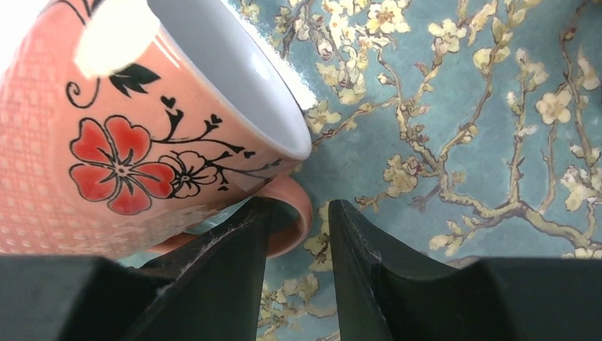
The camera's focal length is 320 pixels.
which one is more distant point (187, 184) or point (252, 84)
point (252, 84)
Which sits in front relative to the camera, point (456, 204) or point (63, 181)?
point (63, 181)
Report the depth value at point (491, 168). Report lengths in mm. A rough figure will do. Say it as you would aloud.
one hundred forty-five millimetres
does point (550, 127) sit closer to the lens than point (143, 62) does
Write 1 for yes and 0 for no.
0
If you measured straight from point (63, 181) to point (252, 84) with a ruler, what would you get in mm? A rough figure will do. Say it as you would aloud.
seventy-five millimetres
